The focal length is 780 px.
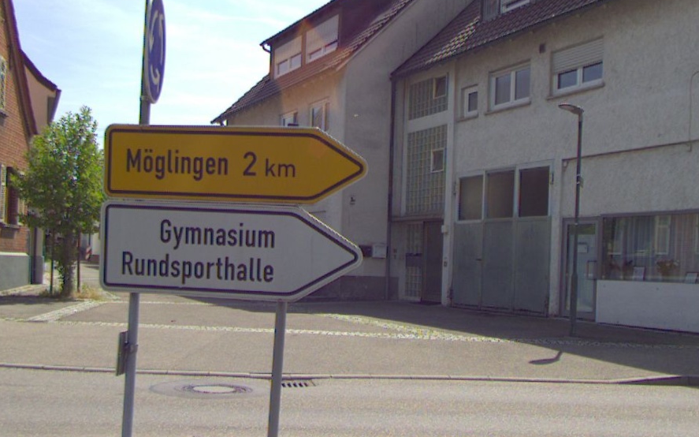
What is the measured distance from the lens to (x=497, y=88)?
19549 millimetres

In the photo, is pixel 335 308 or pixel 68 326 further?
pixel 335 308

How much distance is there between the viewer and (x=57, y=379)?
25.0 ft

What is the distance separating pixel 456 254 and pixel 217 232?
53.4 feet

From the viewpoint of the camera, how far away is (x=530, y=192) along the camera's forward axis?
21.9 meters

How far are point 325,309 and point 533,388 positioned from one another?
7.86m

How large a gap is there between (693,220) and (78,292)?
14.0m

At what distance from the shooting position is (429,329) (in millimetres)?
13042

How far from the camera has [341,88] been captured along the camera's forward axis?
2191 centimetres

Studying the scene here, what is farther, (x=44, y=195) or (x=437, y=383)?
(x=44, y=195)

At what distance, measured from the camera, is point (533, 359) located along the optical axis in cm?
1073

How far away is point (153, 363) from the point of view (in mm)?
9143

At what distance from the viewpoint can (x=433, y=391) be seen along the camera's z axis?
26.4 feet

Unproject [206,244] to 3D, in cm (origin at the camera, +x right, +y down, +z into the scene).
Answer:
(-81, 14, 432)

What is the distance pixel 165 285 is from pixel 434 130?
17.6 m

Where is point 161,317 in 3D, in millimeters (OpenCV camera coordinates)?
(-3436, 1736, 13878)

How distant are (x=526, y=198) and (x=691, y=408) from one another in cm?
1445

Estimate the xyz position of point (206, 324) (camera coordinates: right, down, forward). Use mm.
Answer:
(-2378, 1702, 12697)

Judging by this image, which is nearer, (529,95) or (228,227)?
(228,227)

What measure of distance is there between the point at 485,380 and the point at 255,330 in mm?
4389

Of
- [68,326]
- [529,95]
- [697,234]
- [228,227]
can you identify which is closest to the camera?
[228,227]

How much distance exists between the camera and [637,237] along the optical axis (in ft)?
52.2

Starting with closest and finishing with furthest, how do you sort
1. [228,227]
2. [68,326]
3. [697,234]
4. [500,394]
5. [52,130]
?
[228,227]
[500,394]
[68,326]
[697,234]
[52,130]
